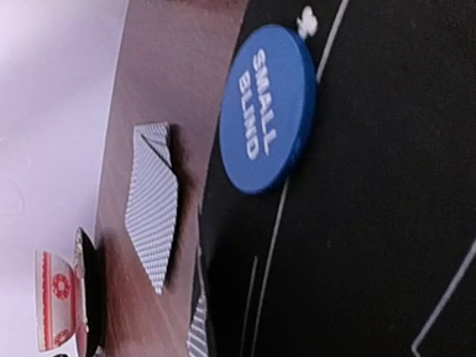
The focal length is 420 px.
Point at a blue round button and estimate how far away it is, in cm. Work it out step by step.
Pixel: (271, 82)
Edge pixels: (257, 192), (278, 26)
Apparent size = √((278 - 257)² + (192 - 26)²) = 167 px
Physical size ≈ 4.6 cm
Distance from the camera = focal length · physical size / apparent size = 420 · 4.6 / 167 = 11.6 cm
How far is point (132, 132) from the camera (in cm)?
29.8
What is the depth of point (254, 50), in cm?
11.8
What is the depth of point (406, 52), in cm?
7.0
